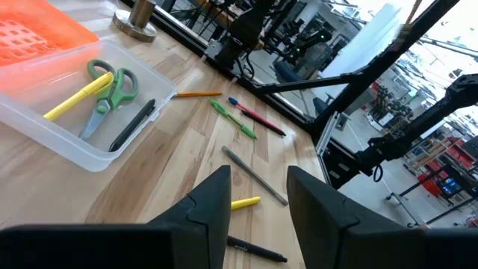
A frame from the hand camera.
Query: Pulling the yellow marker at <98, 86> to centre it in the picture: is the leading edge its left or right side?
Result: Right
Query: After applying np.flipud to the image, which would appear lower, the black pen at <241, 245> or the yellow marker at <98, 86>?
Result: The yellow marker
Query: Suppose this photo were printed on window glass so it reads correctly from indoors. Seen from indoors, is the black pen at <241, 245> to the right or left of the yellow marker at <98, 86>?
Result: Right
